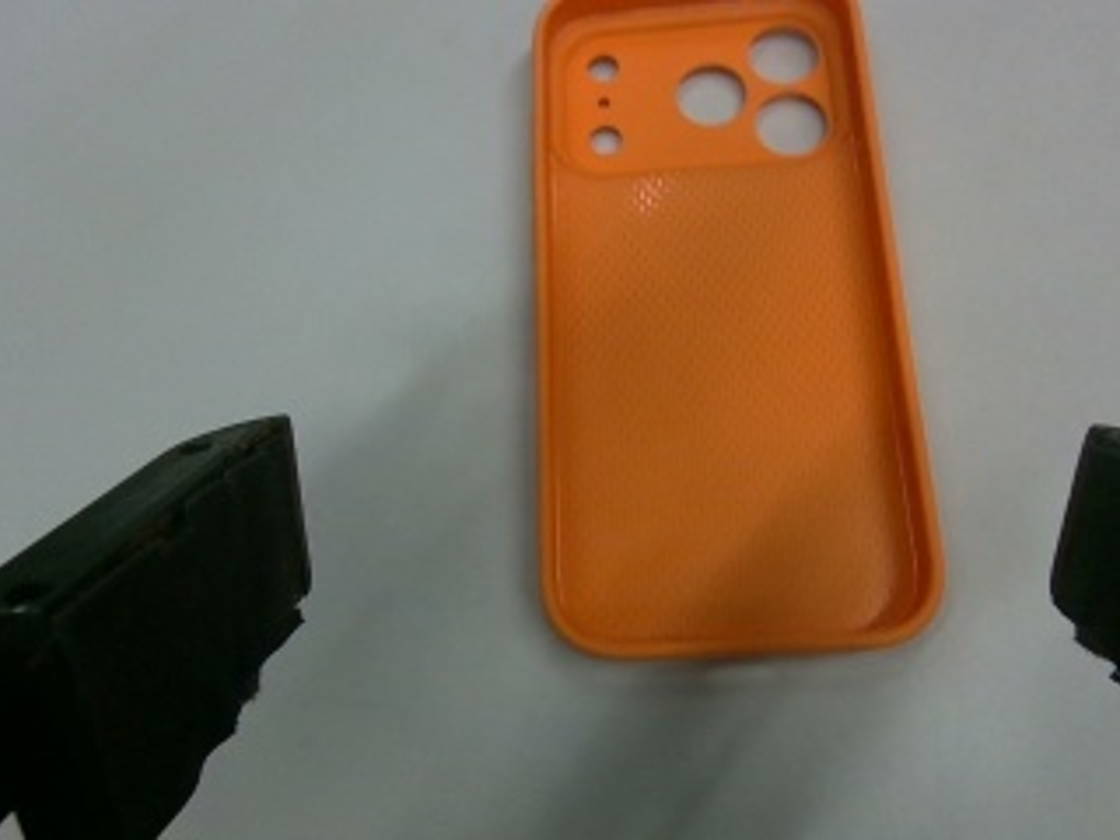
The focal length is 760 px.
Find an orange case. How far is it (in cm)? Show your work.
Pixel: (740, 523)
Endpoints: (541, 330), (905, 325)
Size in pixels = √((905 − 541)² + (330 − 325)²) = 364 px
Real size ≈ 7.7 cm
Depth = focal length × real size / size in pixels = 760 × 7.7 / 364 = 16.1 cm
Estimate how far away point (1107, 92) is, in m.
0.176
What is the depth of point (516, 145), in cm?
18.4
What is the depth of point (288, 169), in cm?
18.7
